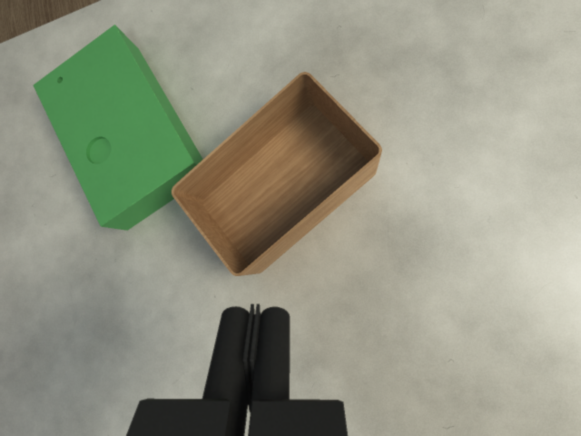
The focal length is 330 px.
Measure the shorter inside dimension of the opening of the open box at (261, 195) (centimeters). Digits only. 7
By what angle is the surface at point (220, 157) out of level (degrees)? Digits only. 90
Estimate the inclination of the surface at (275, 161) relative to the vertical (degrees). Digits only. 90
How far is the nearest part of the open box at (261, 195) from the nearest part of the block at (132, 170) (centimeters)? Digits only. 1
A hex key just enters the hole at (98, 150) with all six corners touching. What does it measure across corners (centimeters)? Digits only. 2
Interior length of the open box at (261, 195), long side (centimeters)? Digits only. 11
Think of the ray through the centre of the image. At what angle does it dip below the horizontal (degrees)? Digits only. 77
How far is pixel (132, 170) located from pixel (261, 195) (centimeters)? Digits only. 9
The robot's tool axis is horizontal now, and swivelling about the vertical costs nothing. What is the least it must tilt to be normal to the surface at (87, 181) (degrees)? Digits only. 90
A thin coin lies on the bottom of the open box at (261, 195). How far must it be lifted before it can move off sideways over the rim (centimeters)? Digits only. 4
